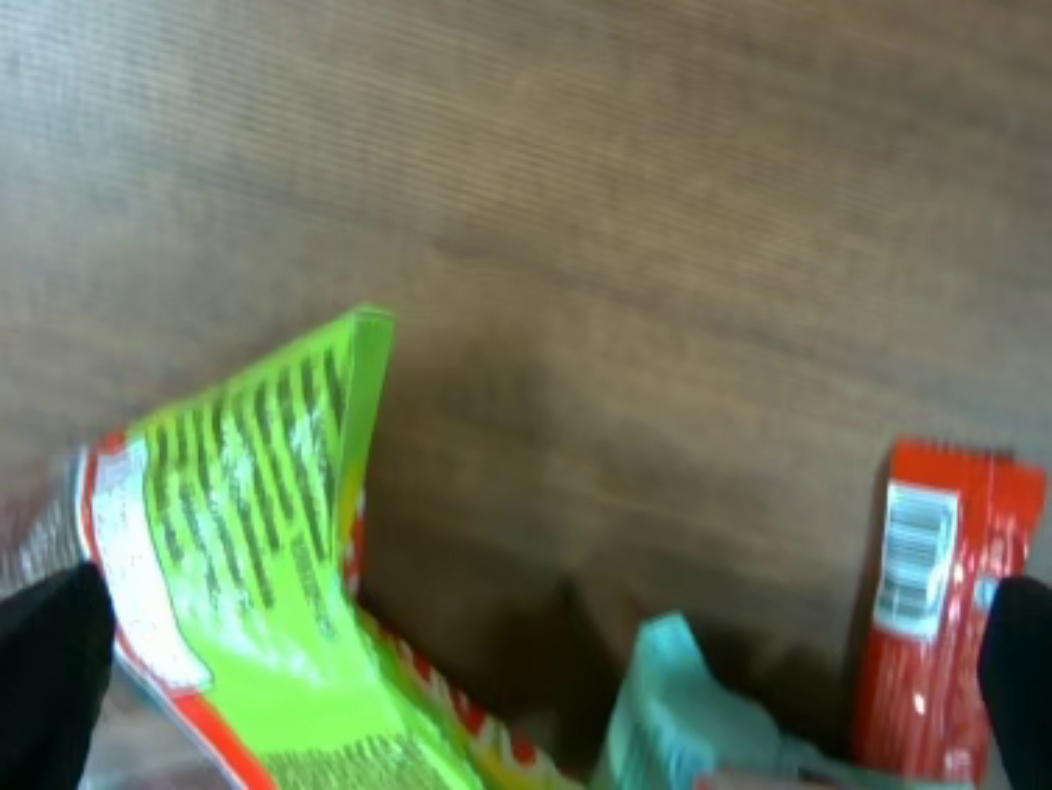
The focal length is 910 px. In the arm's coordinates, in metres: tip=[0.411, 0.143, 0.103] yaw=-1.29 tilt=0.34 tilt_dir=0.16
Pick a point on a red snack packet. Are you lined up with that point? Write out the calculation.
Red snack packet: pixel (961, 498)
Going straight down, the gripper lands at: (527, 396)
Error right in the image ~ 0.099 m
Error up in the image ~ -0.022 m
Image right, in the arm's axes = (cos(yaw), sin(yaw)) = (cos(-1.29), sin(-1.29)) = (0.277, -0.961)
Image up, in the arm's axes = (-sin(yaw), cos(yaw)) = (0.961, 0.277)
Move = error right * image right + error up * image up = 0.099 * (0.277, -0.961) + (-0.022) * (0.961, 0.277) = (0.006, -0.101) m
Goal = tip + move = (0.411, 0.143) + (0.006, -0.101) = (0.417, 0.042) m
Length of the move = sqrt(0.006**2 + (-0.101)**2) = 0.101 m
Lined up (within 0.02 m)? 0.101 >= 0.02, so no
